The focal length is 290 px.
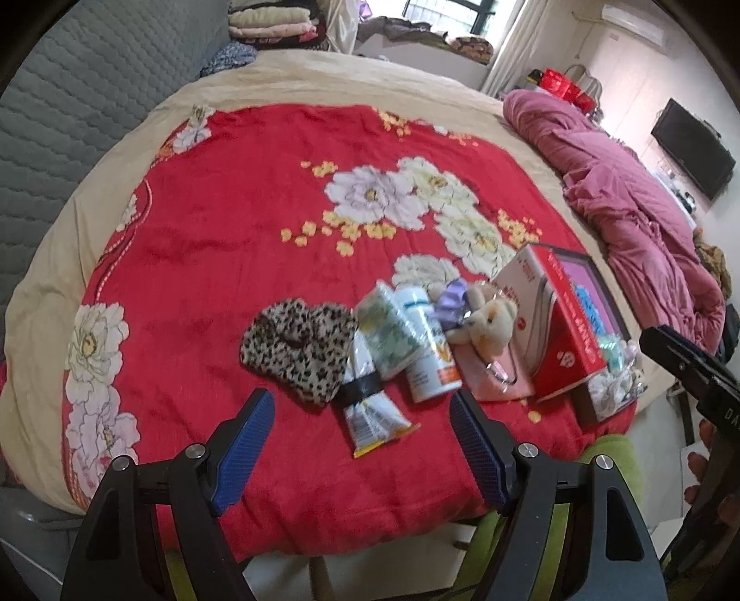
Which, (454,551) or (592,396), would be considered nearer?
(592,396)

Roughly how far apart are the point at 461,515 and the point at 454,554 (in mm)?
591

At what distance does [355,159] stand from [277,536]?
21.44 inches

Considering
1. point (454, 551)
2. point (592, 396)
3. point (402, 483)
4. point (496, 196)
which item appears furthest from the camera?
point (454, 551)

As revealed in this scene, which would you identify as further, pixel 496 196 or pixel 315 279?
pixel 496 196

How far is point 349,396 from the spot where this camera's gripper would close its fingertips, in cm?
10.8

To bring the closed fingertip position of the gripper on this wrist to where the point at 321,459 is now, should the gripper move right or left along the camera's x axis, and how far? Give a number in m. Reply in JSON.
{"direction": "left", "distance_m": 0.036}

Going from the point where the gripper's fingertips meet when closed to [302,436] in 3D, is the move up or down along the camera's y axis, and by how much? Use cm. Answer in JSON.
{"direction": "down", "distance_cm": 6.7}

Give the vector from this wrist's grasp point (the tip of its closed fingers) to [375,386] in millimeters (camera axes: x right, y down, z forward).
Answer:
(9, 25, 111)

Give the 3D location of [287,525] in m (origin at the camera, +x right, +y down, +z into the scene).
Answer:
(-0.063, 0.170, 0.180)

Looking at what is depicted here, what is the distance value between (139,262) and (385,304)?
30.0 cm

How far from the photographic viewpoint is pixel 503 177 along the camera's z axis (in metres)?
0.572

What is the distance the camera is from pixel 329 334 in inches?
9.10

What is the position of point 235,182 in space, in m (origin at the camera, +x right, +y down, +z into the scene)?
(-0.196, -0.202, 0.365)

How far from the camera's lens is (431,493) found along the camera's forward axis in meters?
0.215

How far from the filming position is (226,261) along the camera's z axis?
0.292 m

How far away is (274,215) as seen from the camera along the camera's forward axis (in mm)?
345

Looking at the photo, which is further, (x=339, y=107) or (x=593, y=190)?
(x=593, y=190)

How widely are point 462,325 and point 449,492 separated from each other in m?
0.166

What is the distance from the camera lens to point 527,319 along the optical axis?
1.006 ft

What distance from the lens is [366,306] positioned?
0.868 feet

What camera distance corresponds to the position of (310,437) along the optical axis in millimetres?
225

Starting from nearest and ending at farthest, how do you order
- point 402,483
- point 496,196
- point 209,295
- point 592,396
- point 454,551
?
point 402,483
point 209,295
point 592,396
point 496,196
point 454,551

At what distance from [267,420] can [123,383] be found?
8.20 inches

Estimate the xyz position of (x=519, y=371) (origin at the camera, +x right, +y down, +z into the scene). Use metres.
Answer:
(0.181, 0.064, 0.296)

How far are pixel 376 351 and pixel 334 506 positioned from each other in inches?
5.63

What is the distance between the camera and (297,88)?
64.6 centimetres
